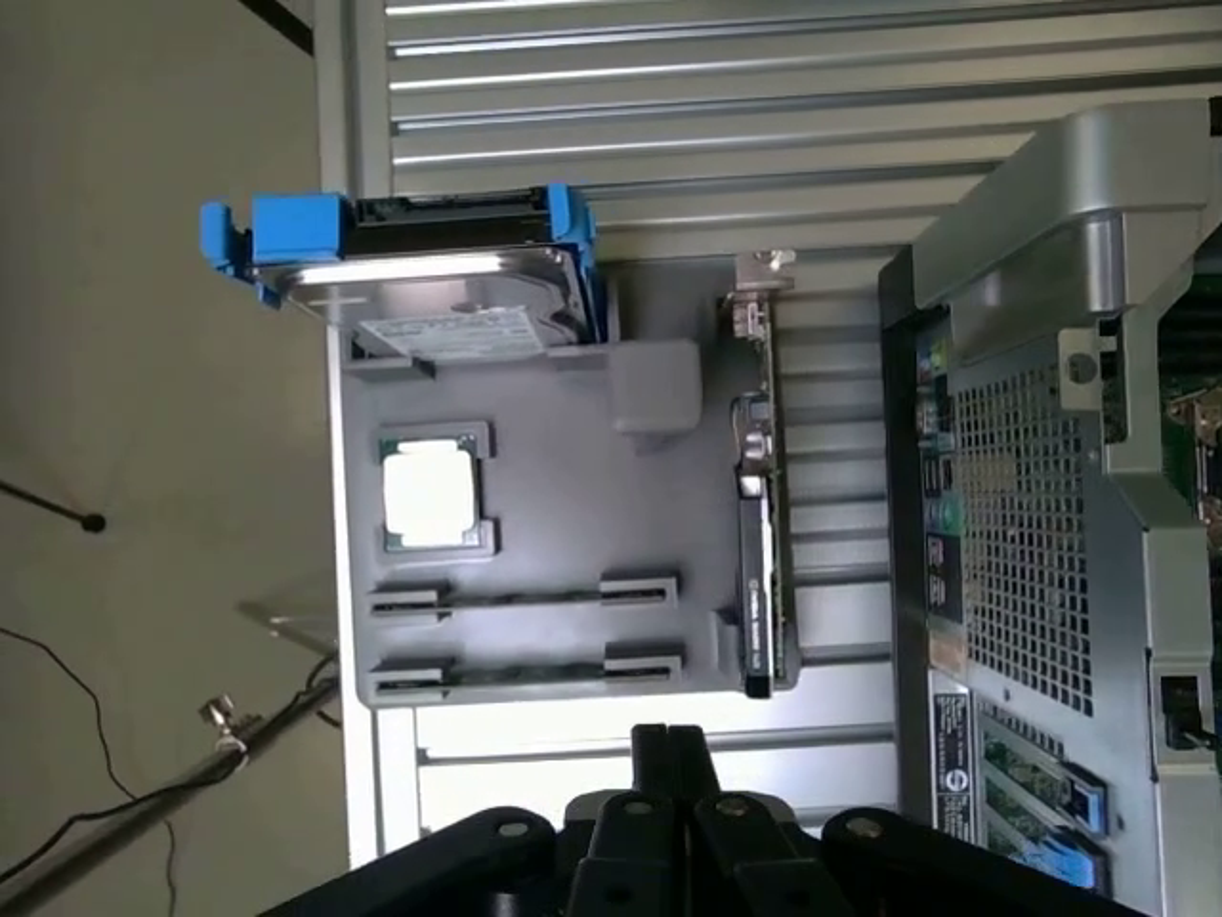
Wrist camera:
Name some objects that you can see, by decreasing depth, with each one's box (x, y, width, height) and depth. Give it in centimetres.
- metal pole: [0, 678, 338, 239], 36.1 cm
- silver computer case: [911, 99, 311, 816], 22.7 cm

